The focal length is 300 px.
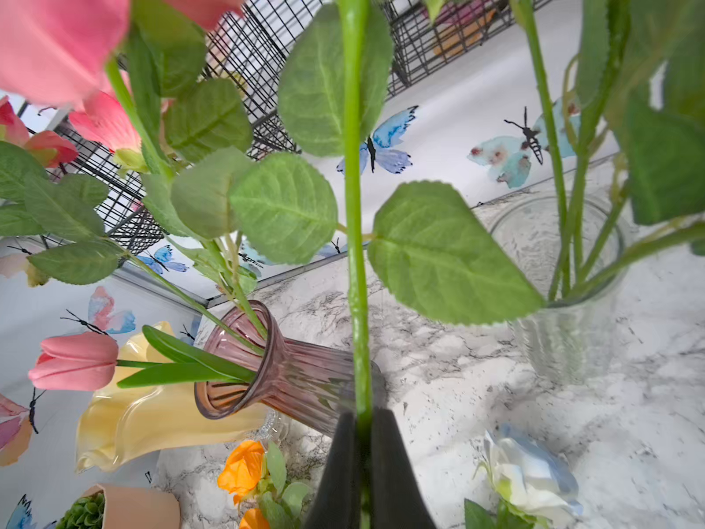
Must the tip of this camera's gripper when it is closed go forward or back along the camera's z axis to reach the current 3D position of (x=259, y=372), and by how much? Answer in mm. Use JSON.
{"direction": "forward", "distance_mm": 141}

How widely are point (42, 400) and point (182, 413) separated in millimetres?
432

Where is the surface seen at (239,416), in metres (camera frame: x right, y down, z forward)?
(-0.149, 0.187, 0.395)

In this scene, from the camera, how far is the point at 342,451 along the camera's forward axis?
0.250 ft

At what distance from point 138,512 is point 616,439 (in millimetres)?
612

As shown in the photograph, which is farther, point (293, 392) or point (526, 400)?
point (526, 400)

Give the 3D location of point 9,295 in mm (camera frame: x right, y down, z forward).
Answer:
(-605, 50, 534)

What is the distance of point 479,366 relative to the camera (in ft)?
1.150

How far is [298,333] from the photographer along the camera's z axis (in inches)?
21.26

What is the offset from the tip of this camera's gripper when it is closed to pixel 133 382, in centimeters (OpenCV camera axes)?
(-16.3, 3.0, 12.5)

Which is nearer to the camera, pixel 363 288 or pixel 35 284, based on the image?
pixel 363 288

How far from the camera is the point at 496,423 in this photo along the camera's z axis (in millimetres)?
316

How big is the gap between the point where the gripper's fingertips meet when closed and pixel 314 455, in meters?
0.378

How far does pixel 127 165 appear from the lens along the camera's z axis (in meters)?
0.228

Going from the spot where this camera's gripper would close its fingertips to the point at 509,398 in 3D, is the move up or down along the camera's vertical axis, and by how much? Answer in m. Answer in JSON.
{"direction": "down", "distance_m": 0.086}

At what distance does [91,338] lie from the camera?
0.720 ft

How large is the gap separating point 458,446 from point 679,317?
9.60 inches

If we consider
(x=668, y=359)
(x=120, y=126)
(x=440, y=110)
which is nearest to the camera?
(x=120, y=126)

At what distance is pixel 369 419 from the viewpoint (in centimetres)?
8.6

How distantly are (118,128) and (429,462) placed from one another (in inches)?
16.13

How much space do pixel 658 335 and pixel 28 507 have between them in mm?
909

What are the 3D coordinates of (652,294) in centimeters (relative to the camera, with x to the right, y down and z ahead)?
(30.3, 2.8, 29.2)

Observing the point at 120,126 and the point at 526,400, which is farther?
the point at 526,400

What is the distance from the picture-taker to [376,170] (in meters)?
0.445

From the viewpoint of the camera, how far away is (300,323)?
0.548 m

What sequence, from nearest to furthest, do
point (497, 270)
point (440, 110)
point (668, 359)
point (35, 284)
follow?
point (497, 270)
point (668, 359)
point (440, 110)
point (35, 284)

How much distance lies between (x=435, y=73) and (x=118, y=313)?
2.456 ft
